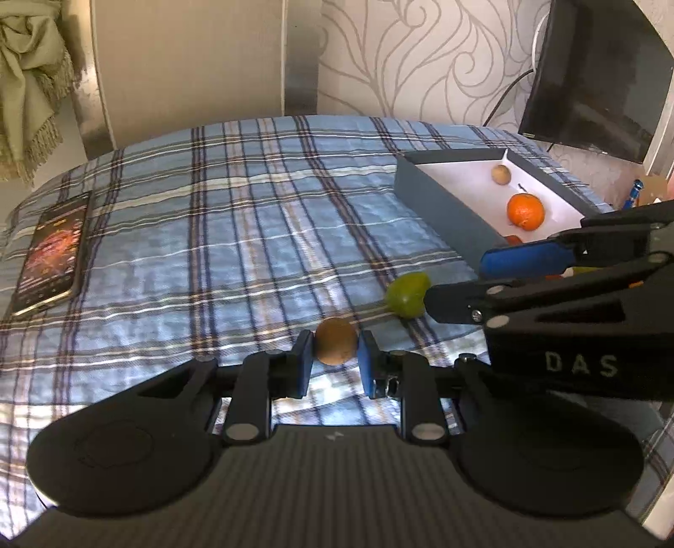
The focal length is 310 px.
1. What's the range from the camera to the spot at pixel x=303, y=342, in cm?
12.6 centimetres from the camera.
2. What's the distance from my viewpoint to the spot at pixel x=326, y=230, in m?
Its depth is about 0.244 metres.
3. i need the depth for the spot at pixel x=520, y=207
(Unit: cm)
Maybe 25.4 centimetres.
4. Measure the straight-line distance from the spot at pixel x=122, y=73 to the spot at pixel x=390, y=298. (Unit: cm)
It comes to 47.0 centimetres.
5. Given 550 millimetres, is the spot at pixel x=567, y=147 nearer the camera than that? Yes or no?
no
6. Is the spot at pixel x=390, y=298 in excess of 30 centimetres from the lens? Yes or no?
no
